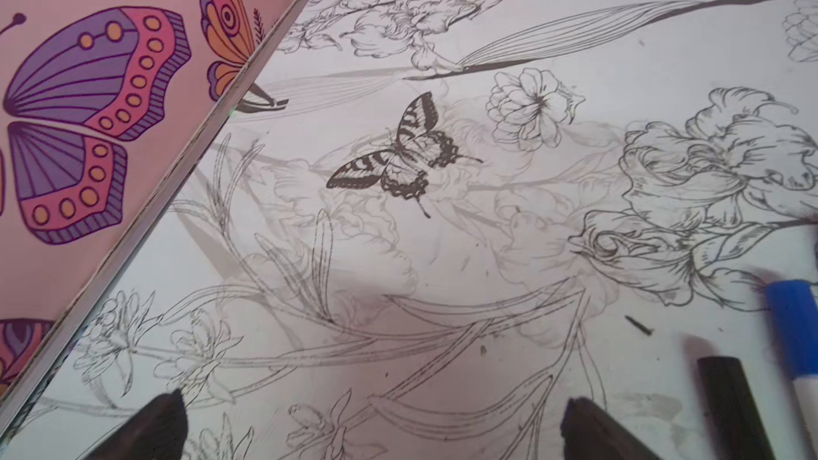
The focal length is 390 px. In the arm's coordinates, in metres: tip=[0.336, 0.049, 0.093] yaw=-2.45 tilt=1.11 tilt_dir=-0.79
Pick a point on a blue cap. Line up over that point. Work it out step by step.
Blue cap: at (805, 330)
Spot straight below the gripper: (401, 455)
Offset right in the picture: about 0.156 m
Offset up in the picture: about 0.033 m
Picture right, in the arm's axes = (cos(yaw), sin(yaw)) = (cos(-2.45), sin(-2.45)) = (-0.770, -0.638)
Picture up, in the arm's axes = (-sin(yaw), cos(yaw)) = (0.638, -0.770)
Move = offset right * picture right + offset up * picture up = 0.156 * (-0.770, -0.638) + 0.033 * (0.638, -0.770) = (-0.099, -0.125) m
New position = tip + move = (0.336, 0.049) + (-0.099, -0.125) = (0.237, -0.076) m
Length of the move = sqrt((-0.099)^2 + (-0.125)^2) = 0.159 m
Lined up before the move (within 0.02 m)? 0.159 >= 0.02, so no
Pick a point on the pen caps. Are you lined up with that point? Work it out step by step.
Pen caps: at (737, 414)
Spot straight below the gripper: (401, 455)
Offset right in the picture: about 0.122 m
Offset up in the picture: about 0.008 m
Picture right, in the arm's axes = (cos(yaw), sin(yaw)) = (cos(-2.45), sin(-2.45)) = (-0.770, -0.638)
Picture up, in the arm's axes = (-sin(yaw), cos(yaw)) = (0.638, -0.770)
Move = offset right * picture right + offset up * picture up = 0.122 * (-0.770, -0.638) + 0.008 * (0.638, -0.770) = (-0.089, -0.084) m
New position = tip + move = (0.336, 0.049) + (-0.089, -0.084) = (0.247, -0.035) m
Length of the move = sqrt((-0.089)^2 + (-0.084)^2) = 0.122 m
Lined up (within 0.02 m)? 0.122 >= 0.02, so no
